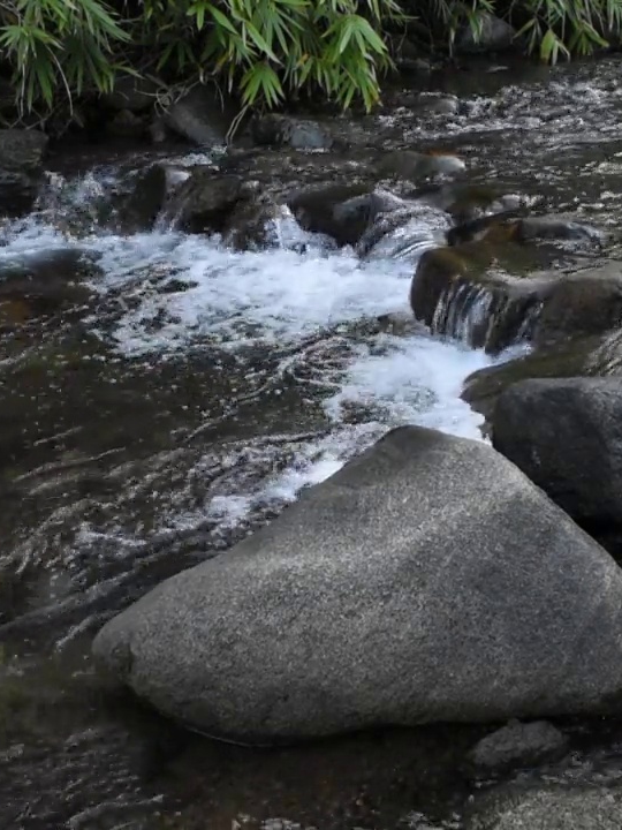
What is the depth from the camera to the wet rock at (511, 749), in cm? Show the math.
Edges: (467, 760), (565, 734)
True span across the line of sight ~ 29.8 cm
Span in pixels = sqrt((565 - 467)**2 + (760 - 734)**2) = 101 px
Focal length ~ 1290 px
Depth = focal length * true span / span in pixels = 1290 * 29.8 / 101 = 380.6 cm
